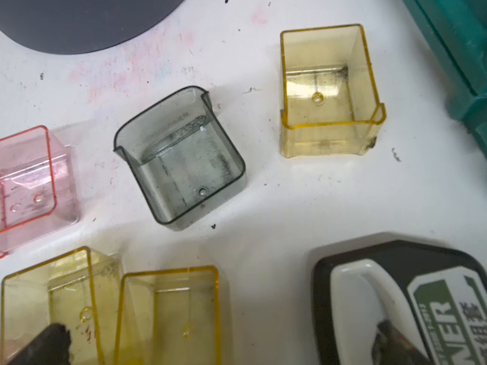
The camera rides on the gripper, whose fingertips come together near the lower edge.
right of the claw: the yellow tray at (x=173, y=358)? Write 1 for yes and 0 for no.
0
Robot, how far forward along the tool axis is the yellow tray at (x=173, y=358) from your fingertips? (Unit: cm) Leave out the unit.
3.5
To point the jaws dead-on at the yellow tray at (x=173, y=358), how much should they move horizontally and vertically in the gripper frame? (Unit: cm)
left by 2.4; down by 5.7
